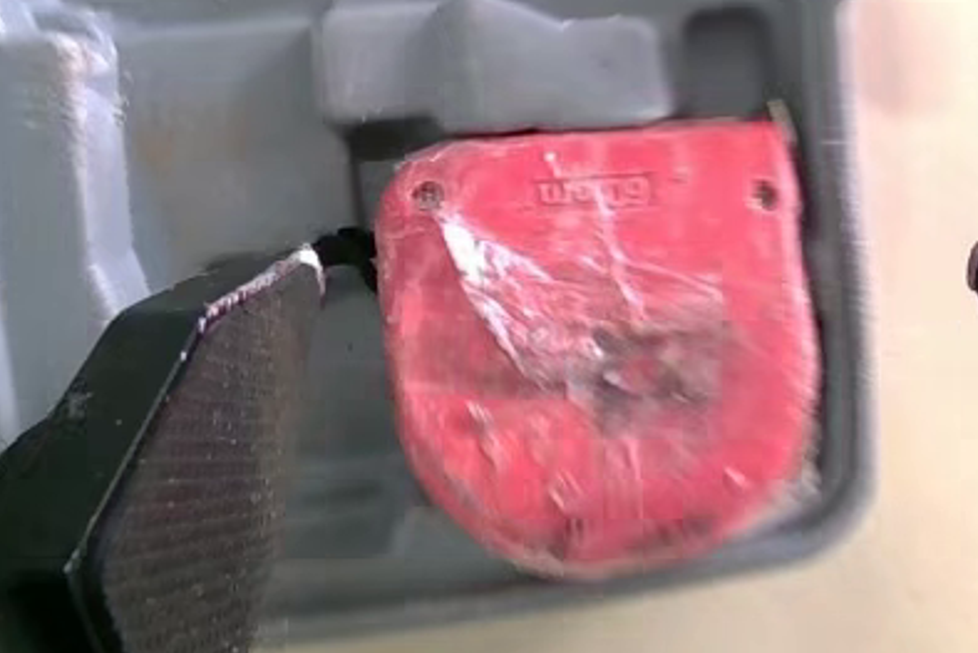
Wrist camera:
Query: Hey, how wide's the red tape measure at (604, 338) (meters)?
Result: roughly 0.056 meters
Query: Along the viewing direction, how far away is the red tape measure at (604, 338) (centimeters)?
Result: roughly 12.5 centimeters
